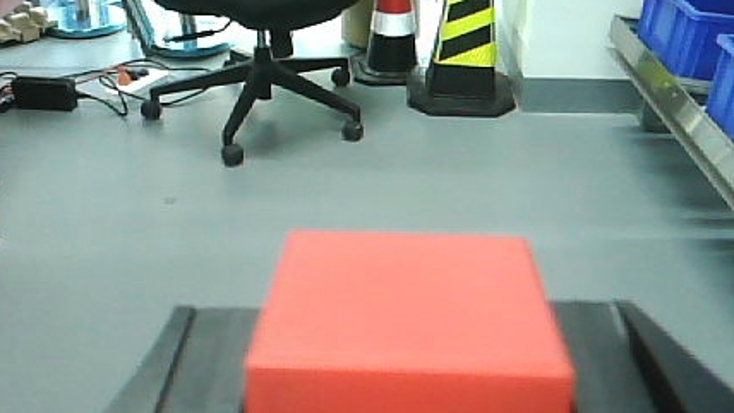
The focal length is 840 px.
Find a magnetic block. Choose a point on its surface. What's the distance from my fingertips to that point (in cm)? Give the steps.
Where the fingertips would meet: pixel (394, 336), depth ≈ 12.0 cm
Magnetic block: pixel (410, 389), depth ≈ 8.0 cm
Forward = object depth - fingertip depth = 8.0 - 12.0 = -4.0 cm
Right of the fingertips ≈ 0.2 cm
Down from the fingertips ≈ -0.5 cm
Total distance = sqrt(forward^2 + right^2 + down^2) = sqrt((-4.0)^2 + 0.2^2 + (-0.5)^2) = 4.0 cm
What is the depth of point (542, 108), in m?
2.592
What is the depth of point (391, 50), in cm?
280.0
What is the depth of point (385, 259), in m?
0.097
